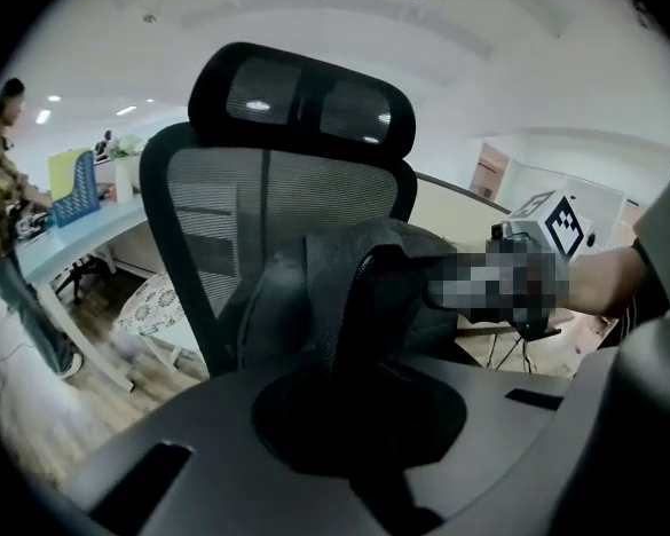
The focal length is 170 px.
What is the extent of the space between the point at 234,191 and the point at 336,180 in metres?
0.189

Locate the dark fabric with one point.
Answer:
(323, 273)

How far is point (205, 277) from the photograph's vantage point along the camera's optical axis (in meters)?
0.268

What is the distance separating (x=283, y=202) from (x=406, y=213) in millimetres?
288

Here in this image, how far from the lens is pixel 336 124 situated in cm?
24.8

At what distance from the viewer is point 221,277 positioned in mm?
284

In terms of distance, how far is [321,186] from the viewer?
1.038 ft

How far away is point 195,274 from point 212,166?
17.3 cm

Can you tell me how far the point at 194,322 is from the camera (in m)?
0.255

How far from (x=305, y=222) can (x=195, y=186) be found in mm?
204

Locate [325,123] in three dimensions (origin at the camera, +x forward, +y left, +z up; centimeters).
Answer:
(24.3, 2.0, 24.9)

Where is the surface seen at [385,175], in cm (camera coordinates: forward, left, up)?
(34.7, -11.1, 20.7)

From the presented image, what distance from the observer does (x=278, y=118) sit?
0.212 meters

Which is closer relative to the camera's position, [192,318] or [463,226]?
[192,318]

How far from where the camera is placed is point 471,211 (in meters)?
0.740

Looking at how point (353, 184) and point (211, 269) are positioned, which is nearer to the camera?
point (211, 269)

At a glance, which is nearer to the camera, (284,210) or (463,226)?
(284,210)

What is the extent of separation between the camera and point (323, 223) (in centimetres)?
35.7
